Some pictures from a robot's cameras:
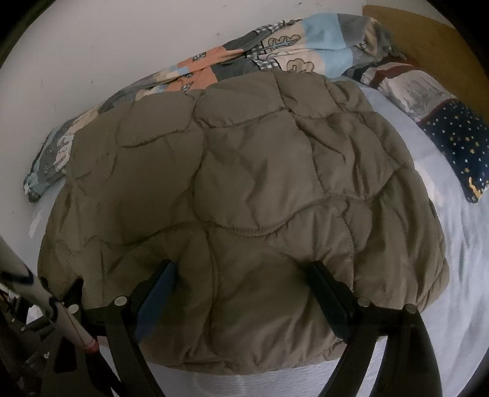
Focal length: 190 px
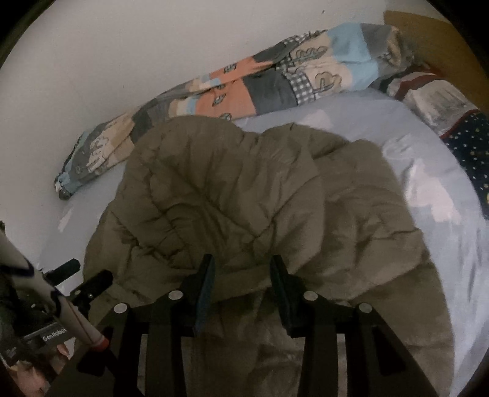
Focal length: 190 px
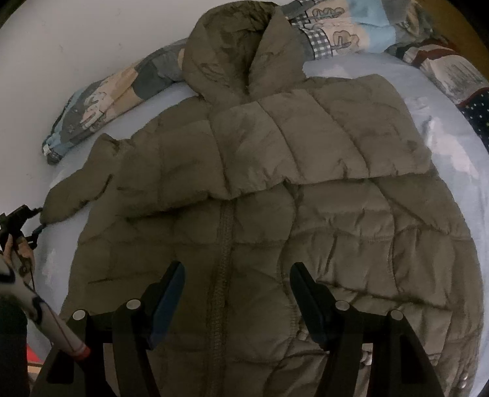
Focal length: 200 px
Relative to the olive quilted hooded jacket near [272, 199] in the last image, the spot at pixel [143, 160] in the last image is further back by 47 millimetres.
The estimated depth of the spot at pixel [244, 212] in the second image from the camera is 152 millimetres.
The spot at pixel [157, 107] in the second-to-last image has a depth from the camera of 508 millimetres.
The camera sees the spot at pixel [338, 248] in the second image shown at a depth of 143 millimetres.
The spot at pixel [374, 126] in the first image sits 154 millimetres from the camera.
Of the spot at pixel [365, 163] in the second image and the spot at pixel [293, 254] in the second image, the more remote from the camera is the spot at pixel [365, 163] in the second image.
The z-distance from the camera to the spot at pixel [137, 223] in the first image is 122 millimetres.
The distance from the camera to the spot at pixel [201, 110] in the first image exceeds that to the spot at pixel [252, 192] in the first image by 47 millimetres.
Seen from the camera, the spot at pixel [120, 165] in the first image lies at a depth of 146 millimetres.
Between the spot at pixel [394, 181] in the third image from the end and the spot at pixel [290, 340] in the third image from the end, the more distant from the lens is the spot at pixel [394, 181] in the third image from the end.
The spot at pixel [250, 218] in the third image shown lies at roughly 189 millimetres from the camera.
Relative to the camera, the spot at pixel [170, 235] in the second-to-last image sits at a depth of 163 millimetres.
